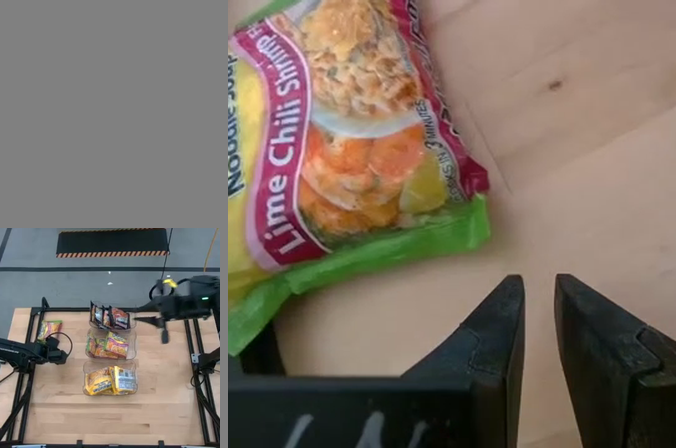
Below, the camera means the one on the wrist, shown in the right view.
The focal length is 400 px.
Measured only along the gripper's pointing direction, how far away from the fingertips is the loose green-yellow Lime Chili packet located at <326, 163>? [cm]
3.3 cm
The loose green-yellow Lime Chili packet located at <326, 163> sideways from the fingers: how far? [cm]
left by 6.7 cm
